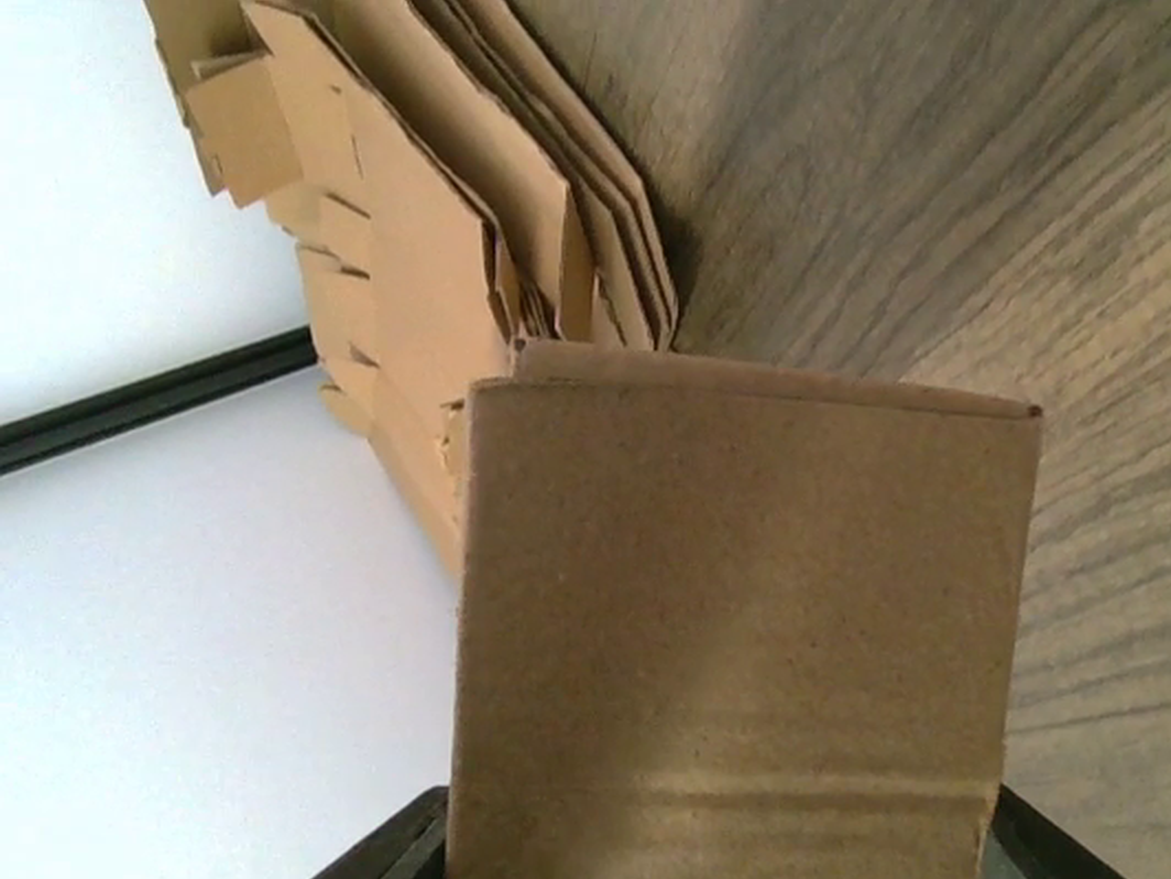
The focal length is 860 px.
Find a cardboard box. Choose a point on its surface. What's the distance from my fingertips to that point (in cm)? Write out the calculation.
Where the fingertips would meet: at (714, 836), depth ≈ 9.5 cm
Cardboard box: at (745, 576), depth ≈ 7.3 cm
Ahead = object depth − fingertip depth = 7.3 − 9.5 = -2.2 cm
Right of the fingertips ≈ 0.2 cm
Down from the fingertips ≈ -3.0 cm
Straight-line distance = √(ahead² + right² + down²) = √((-2.2)² + 0.2² + (-3.0)²) = 3.7 cm
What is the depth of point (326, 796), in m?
0.720
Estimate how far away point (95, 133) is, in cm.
52.4
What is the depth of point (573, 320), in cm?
38.1
